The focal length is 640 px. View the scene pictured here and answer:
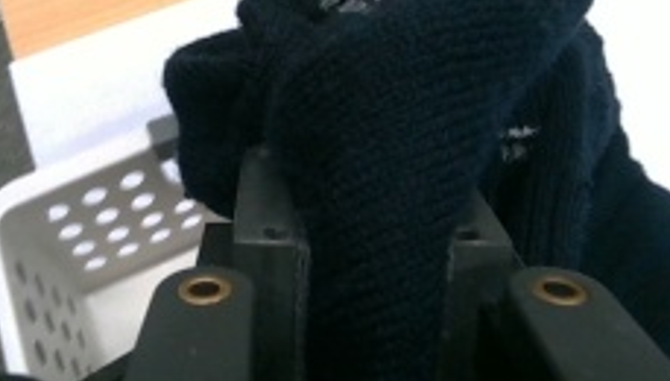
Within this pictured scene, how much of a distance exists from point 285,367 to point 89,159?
0.16 meters

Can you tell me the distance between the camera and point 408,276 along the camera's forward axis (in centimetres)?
8.5

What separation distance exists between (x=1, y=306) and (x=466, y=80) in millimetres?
173

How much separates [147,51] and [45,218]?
148 mm

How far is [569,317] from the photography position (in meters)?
0.07

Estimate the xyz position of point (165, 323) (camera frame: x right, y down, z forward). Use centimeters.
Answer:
(-1.8, 1.4, 6.8)

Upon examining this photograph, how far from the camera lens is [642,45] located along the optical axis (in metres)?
0.36

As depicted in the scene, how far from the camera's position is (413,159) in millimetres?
87

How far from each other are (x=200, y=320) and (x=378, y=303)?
26 millimetres

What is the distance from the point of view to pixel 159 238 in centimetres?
26.8

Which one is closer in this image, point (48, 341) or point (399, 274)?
point (399, 274)

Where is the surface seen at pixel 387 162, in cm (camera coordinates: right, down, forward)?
(0.7, -0.4, 8.7)

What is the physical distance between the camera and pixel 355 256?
8.6cm

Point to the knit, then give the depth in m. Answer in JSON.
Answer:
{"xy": [419, 80], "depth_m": 0.088}

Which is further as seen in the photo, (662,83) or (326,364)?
(662,83)

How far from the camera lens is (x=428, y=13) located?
8.8 centimetres

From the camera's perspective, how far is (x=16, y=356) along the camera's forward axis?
191 mm

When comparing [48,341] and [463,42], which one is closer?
[463,42]
